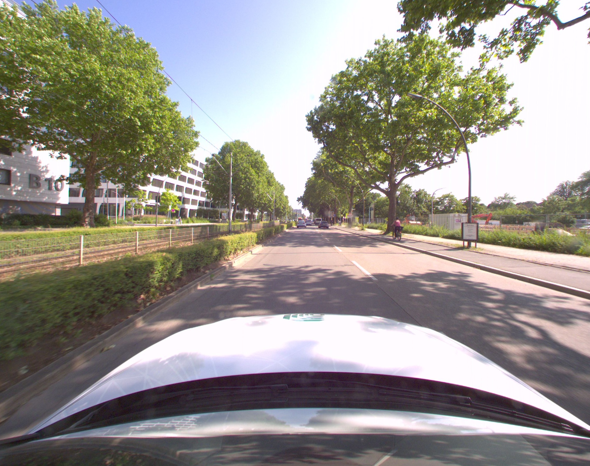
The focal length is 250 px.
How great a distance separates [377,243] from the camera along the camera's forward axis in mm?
18446

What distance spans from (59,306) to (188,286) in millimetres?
2705

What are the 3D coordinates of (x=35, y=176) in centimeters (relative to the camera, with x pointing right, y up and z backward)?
(-3173, 687, -3152)

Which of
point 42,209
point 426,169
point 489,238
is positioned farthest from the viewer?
point 42,209

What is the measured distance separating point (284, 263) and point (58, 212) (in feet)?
135

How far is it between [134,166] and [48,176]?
1610cm

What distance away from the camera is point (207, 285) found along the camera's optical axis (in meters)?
6.28

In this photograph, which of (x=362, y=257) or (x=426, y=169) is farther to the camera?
(x=426, y=169)

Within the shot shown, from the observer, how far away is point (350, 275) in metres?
7.18

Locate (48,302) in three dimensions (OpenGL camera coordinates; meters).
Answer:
(-2.62, -0.72, -2.81)

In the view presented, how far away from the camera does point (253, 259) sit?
1057 cm

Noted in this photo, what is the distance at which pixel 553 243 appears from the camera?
477 inches

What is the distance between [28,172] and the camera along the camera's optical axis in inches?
1207

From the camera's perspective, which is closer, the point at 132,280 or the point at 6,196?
the point at 132,280

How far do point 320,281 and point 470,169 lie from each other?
38.7 feet

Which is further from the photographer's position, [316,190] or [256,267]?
[316,190]

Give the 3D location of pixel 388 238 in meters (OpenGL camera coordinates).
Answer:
(7.80, -0.46, -21.16)

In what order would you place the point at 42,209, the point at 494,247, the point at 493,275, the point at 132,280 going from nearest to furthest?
1. the point at 132,280
2. the point at 493,275
3. the point at 494,247
4. the point at 42,209

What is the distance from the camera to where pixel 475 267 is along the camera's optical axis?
900cm

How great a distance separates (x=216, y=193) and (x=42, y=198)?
3968 centimetres

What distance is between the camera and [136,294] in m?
4.15

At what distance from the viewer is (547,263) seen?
8.61 meters

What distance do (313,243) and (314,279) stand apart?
10.2 meters
